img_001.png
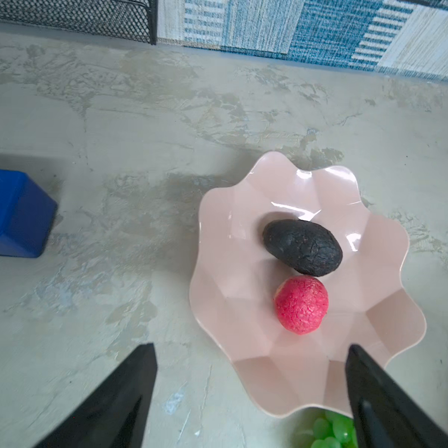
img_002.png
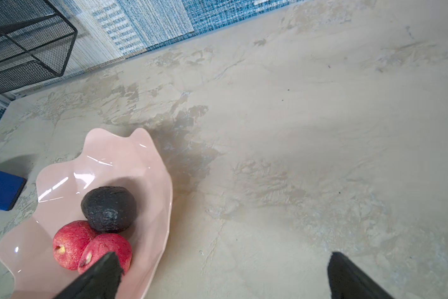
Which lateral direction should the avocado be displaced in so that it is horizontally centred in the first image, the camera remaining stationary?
left

